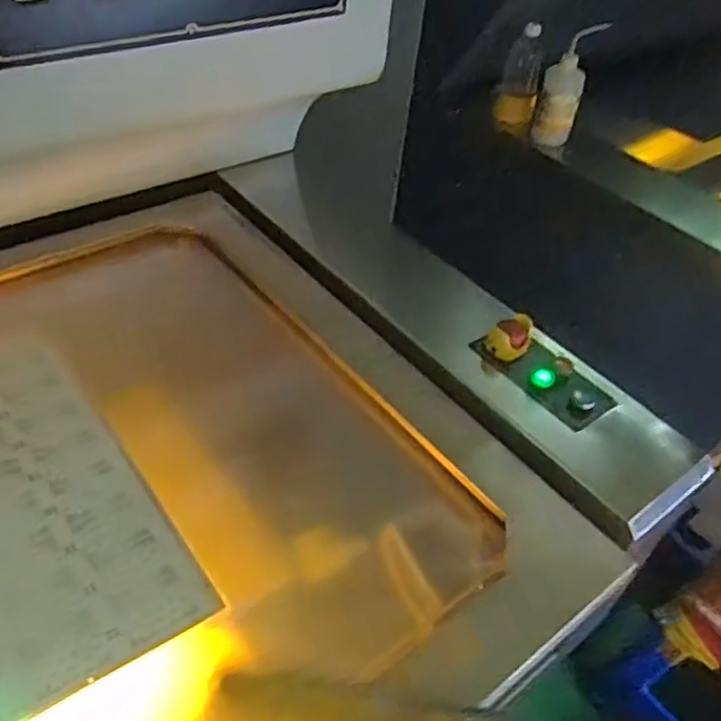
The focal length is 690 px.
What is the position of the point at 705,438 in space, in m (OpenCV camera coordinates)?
(0.686, 0.156, 1.375)

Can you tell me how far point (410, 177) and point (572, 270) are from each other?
46.0 centimetres

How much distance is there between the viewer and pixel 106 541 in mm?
700

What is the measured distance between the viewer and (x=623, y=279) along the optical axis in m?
1.466

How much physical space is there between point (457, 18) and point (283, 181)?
1.898 ft

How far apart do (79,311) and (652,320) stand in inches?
42.20

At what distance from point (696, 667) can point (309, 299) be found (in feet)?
3.643

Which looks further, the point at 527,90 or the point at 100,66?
the point at 527,90

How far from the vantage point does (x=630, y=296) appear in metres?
1.454

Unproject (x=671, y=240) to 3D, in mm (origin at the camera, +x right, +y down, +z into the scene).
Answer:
(592, -229, 1317)

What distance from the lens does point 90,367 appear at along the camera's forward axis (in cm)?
104.3

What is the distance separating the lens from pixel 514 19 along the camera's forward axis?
1.394 m

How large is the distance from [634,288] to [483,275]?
1.341 feet

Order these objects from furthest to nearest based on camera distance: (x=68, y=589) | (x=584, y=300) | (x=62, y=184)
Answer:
(x=584, y=300)
(x=62, y=184)
(x=68, y=589)

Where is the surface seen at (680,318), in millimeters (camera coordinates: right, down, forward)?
(618, -80, 1335)

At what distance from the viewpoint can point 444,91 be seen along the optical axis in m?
1.577

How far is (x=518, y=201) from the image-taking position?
1.581 m

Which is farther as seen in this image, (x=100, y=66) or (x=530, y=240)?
(x=530, y=240)

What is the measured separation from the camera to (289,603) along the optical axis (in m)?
1.040

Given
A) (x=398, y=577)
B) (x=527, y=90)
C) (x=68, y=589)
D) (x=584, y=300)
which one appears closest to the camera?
(x=68, y=589)

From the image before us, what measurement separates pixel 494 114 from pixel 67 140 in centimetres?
89.9

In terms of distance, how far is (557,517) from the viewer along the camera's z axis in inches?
31.67

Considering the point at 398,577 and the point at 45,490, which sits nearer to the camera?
the point at 45,490
